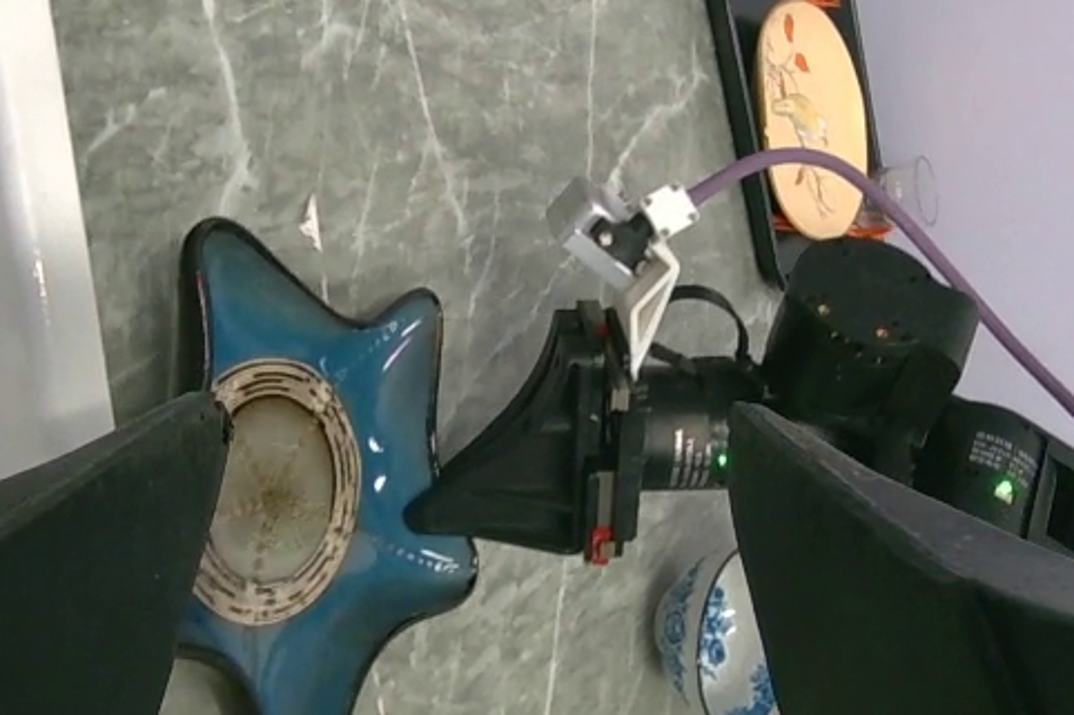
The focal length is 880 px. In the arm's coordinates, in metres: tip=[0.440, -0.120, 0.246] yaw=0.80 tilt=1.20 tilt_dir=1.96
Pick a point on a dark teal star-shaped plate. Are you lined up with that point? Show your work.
Dark teal star-shaped plate: pixel (297, 638)
Where the gripper would land, going straight down: (29, 424)
Offset right in the picture ≈ 0.100 m
Offset up in the picture ≈ -0.084 m
Picture right, in the arm's axes = (cos(yaw), sin(yaw)) = (cos(0.80), sin(0.80)) = (0.697, 0.717)
Picture up, in the arm's axes = (-sin(yaw), cos(yaw)) = (-0.717, 0.697)
Move = offset right × picture right + offset up × picture up = 0.100 × (0.697, 0.717) + (-0.084) × (-0.717, 0.697) = (0.130, 0.013) m
New position = tip + move = (0.440, -0.120) + (0.130, 0.013) = (0.570, -0.107) m
Distance to move = √(0.130² + 0.013²) = 0.131 m
Lined up (within 0.02 m)? 0.131 ≥ 0.02, so no
